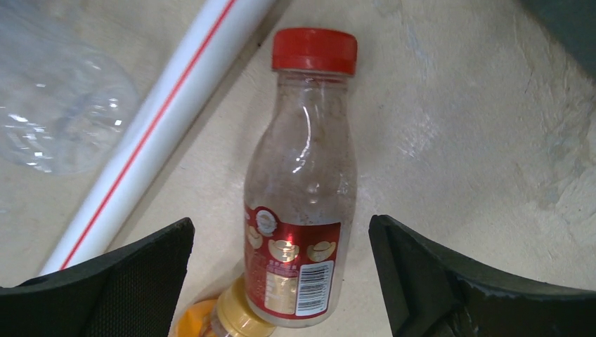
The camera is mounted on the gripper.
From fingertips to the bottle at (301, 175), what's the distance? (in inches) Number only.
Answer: 1.0
